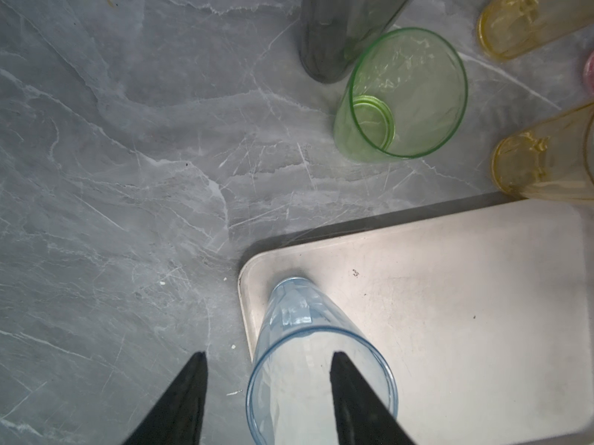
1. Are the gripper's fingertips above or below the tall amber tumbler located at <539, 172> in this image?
Below
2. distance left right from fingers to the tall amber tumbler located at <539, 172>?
Right 233 millimetres
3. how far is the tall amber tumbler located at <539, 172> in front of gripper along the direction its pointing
147 millimetres
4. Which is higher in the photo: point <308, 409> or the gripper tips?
The gripper tips
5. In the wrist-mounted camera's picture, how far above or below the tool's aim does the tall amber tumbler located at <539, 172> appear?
Up 29 millimetres
